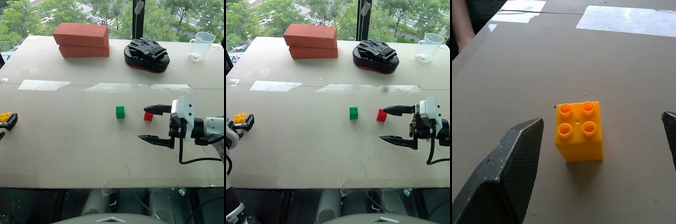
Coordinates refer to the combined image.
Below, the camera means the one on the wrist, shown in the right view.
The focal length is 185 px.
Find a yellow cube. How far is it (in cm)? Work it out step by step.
Location: (578, 131)
Endpoints: (555, 133), (601, 130)
Apparent size = √((601 - 555)² + (133 - 130)²) = 46 px
Actual size ≈ 3.1 cm
Distance from the camera = focal length · actual size / apparent size = 185 · 3.1 / 46 = 12.5 cm
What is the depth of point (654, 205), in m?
0.119
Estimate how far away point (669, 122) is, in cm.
9.5
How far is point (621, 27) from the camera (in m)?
0.266
